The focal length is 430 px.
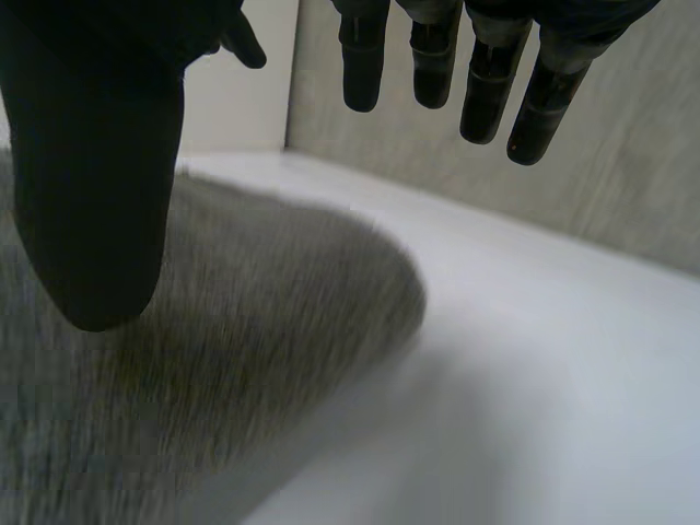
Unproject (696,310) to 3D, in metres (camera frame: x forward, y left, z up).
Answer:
(0.421, -0.345, -0.050)

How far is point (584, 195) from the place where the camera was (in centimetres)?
54.8

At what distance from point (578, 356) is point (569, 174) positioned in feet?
1.072

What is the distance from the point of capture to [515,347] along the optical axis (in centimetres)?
30.5

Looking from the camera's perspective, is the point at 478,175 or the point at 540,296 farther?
the point at 478,175

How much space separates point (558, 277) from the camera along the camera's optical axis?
45.0 centimetres

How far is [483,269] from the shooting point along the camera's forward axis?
0.439 m

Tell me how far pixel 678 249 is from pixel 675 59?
0.692ft

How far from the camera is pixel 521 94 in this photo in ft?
1.881

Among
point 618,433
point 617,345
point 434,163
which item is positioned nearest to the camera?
point 618,433

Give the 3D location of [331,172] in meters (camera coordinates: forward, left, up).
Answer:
(0.749, 0.025, 0.150)

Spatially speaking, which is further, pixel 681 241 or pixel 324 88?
pixel 324 88

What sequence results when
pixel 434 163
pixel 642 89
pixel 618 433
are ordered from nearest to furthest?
pixel 618 433
pixel 642 89
pixel 434 163

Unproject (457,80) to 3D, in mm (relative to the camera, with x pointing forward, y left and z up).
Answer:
(625, -162, 260)

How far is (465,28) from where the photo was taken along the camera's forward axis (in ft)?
1.986

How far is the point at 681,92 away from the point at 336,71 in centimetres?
51.2

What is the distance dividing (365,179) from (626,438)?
0.563 m

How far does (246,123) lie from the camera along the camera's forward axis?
0.781m

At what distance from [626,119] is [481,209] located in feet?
0.682

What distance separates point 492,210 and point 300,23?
50.7cm

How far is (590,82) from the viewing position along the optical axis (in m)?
0.521

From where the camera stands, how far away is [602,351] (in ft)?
1.054

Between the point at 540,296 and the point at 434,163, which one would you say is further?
the point at 434,163
